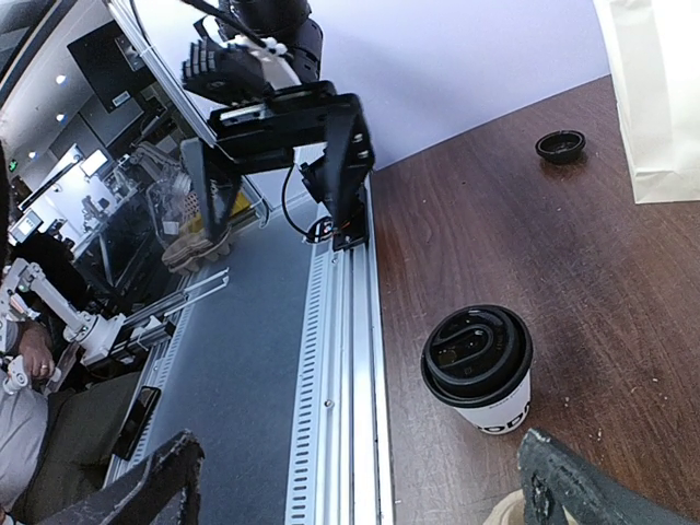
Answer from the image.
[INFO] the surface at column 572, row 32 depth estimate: 0.65 m
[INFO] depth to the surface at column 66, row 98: 2.84 m
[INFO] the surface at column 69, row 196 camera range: 2.92 m
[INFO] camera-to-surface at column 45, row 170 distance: 2.82 m
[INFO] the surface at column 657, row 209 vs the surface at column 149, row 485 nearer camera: The surface at column 149, row 485
